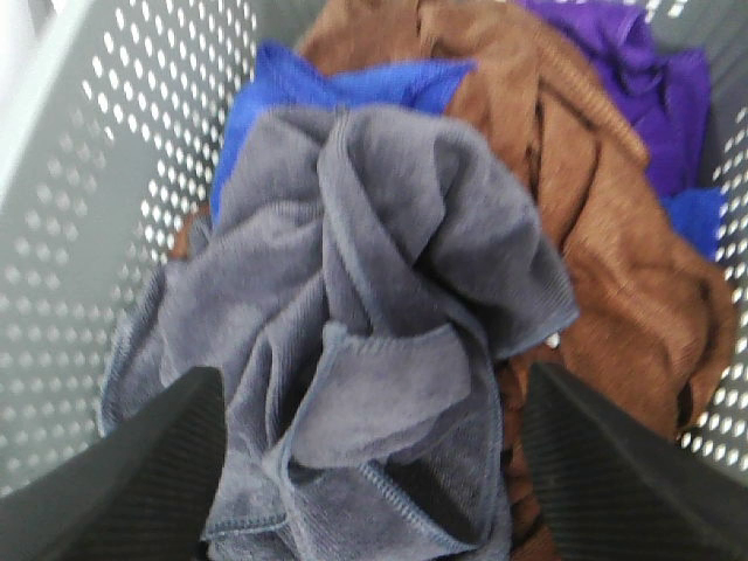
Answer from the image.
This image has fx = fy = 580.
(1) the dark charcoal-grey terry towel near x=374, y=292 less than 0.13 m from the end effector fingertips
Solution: Yep.
